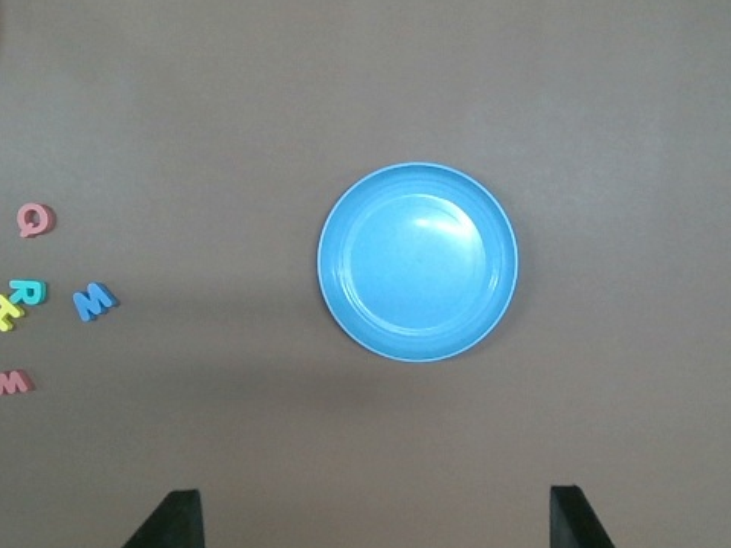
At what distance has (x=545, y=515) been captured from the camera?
0.607 m

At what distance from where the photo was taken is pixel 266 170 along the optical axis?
2.024 feet

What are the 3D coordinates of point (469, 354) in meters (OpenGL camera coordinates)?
(0.108, -0.084, -0.605)

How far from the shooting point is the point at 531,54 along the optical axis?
1.887 ft

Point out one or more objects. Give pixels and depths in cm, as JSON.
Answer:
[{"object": "blue plate", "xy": [415, 261], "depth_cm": 60.1}]

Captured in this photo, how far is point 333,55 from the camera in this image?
0.600m

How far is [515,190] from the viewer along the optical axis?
0.587m

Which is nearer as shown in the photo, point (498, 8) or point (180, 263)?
point (498, 8)

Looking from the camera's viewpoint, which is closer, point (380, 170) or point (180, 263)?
point (380, 170)

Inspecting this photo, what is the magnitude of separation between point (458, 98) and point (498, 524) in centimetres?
44.6

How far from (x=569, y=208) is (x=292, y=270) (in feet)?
0.955

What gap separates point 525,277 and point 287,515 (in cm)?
36.1

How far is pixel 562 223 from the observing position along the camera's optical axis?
58.3 cm

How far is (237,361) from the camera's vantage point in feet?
2.089

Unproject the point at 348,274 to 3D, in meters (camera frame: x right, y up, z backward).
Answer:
(-0.016, 0.000, -0.608)

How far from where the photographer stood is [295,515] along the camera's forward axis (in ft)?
2.106

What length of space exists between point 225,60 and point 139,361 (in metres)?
0.327
